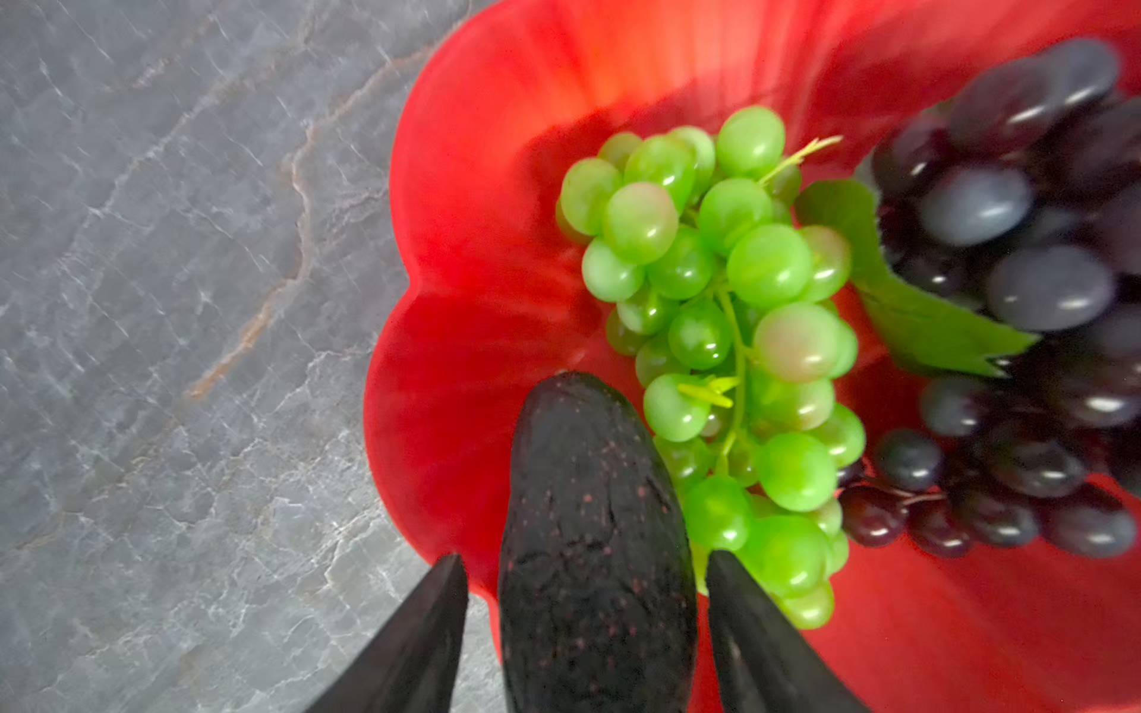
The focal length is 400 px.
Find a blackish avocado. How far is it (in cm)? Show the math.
Location: (596, 562)
Endpoints: (503, 542), (687, 542)
Size in the image = 687 - 503 = 184 px
Physical size ≈ 4.2 cm
Depth = focal length · physical size / size in the image = 400 · 4.2 / 184 = 9.1 cm
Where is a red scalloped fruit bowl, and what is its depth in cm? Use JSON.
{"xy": [996, 630], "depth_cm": 12.2}
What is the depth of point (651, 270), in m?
0.110
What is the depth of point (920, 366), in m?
0.123
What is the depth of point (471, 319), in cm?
13.1
